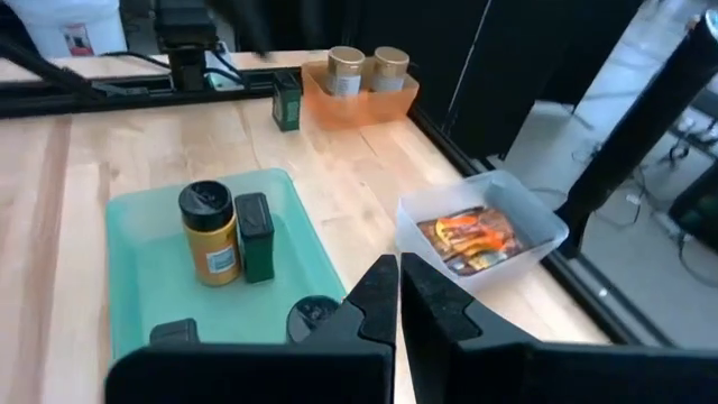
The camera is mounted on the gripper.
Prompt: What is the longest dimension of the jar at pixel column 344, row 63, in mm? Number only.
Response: 81

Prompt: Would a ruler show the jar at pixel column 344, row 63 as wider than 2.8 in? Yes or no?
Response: No

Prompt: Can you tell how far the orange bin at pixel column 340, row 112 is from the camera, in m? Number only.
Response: 0.590

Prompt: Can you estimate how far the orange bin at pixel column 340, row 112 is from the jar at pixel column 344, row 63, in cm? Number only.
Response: 7.7

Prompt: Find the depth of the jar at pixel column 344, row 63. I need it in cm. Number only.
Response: 55.1

